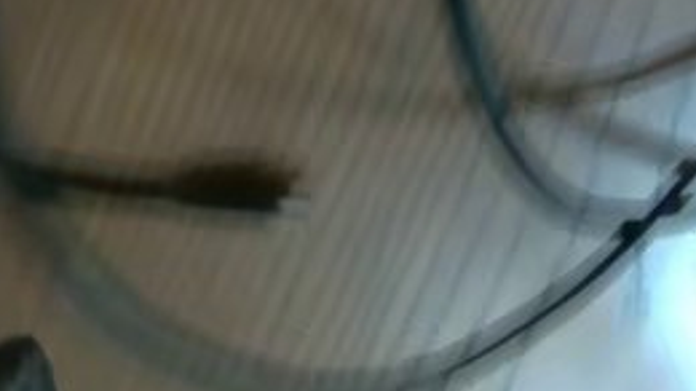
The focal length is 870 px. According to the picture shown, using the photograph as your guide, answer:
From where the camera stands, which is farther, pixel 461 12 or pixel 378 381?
pixel 378 381

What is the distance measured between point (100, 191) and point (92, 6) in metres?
0.046

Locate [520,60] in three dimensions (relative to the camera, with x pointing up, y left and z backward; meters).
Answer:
(0.032, -0.041, -0.203)

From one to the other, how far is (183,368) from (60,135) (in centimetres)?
6.9

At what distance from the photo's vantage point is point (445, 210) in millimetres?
219

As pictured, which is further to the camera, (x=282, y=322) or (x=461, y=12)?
(x=282, y=322)

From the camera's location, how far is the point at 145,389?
0.814 feet

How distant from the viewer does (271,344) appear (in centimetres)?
23.9

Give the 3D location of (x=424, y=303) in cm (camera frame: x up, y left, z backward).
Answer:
(-2.8, -2.1, -22.9)

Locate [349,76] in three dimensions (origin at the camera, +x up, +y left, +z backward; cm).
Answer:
(2.9, -0.1, -20.9)

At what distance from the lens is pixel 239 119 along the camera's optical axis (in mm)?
217

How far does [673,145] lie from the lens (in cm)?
20.6

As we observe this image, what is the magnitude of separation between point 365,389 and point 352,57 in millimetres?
91

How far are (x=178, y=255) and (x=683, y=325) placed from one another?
13.2 cm

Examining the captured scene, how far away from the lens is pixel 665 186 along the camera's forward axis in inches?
8.24

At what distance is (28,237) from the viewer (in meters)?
0.235

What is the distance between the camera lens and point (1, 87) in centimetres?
22.1

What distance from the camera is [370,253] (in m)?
0.226

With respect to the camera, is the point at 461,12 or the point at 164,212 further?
the point at 164,212

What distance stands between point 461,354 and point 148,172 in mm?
93

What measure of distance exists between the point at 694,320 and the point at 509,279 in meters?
0.050
